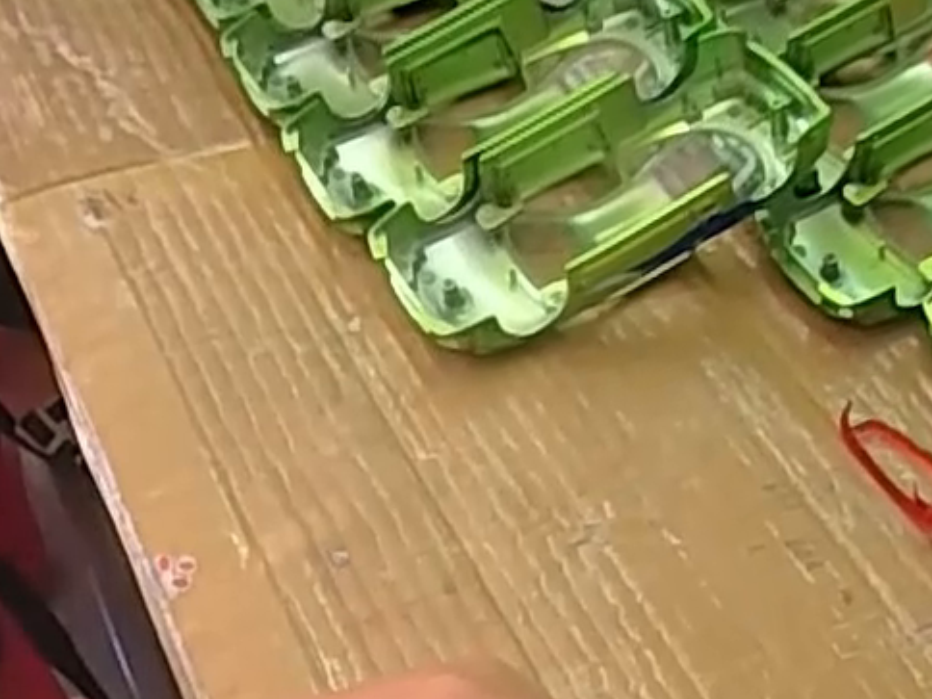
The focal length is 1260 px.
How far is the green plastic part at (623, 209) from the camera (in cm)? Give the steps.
Opposite edges: (408, 318), (787, 67)
True span ≈ 13.2 cm
Span in the image = √((787 − 408)² + (318 − 67)²) = 455 px
Depth = focal length × true span ÷ span in the image = 1260 × 13.2 ÷ 455 = 36.6 cm
